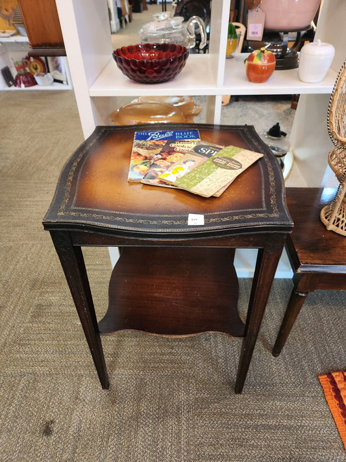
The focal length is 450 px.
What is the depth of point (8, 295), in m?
1.670
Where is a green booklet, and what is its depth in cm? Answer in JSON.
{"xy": [217, 171], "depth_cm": 105.3}
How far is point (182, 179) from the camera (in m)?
1.033
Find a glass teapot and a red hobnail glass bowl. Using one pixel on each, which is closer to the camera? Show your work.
Glass teapot: at (173, 30), depth ≈ 143.0 cm
Red hobnail glass bowl: at (151, 61), depth ≈ 124.0 cm
Depths: 124.0 < 143.0
Closer to the camera: red hobnail glass bowl
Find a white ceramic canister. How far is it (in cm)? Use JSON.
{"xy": [315, 61], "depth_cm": 124.0}
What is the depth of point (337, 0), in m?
1.348
